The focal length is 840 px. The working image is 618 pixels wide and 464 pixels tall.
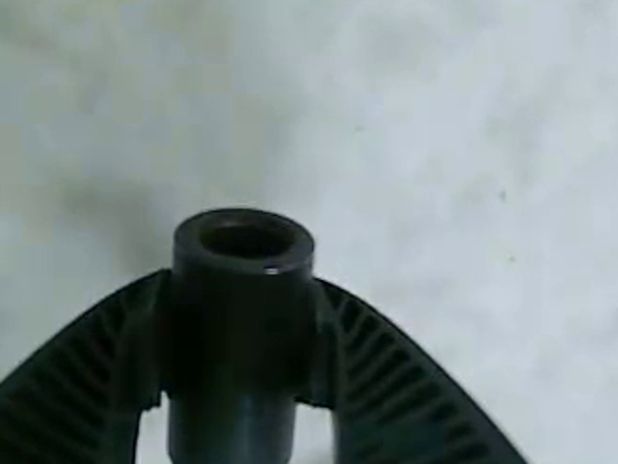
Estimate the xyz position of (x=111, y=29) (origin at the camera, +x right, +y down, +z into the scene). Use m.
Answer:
(-0.032, -0.033, 0.137)

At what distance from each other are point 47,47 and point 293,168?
45 millimetres

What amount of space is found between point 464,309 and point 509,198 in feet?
0.073

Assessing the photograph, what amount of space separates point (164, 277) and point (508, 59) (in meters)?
0.070

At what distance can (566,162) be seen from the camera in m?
0.153

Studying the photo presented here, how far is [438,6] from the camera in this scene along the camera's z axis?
14.3cm

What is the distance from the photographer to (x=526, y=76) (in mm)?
148

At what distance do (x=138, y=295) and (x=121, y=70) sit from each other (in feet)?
0.130

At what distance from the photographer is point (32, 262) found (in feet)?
0.477

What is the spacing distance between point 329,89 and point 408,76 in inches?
0.54

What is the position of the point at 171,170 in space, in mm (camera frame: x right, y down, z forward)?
(-24, -11, 144)

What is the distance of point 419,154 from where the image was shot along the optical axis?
0.149m

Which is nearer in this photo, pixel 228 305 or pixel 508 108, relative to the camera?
pixel 228 305

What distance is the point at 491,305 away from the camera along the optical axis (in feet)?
0.521

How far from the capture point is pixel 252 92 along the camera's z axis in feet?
0.468

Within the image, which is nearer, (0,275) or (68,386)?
(68,386)

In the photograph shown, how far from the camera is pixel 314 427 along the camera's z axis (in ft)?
0.523

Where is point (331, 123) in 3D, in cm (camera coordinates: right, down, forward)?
(0.4, -1.9, 14.6)

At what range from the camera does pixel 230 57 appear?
0.141 meters

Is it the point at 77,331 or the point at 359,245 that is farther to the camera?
the point at 359,245

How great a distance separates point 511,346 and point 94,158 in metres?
0.084
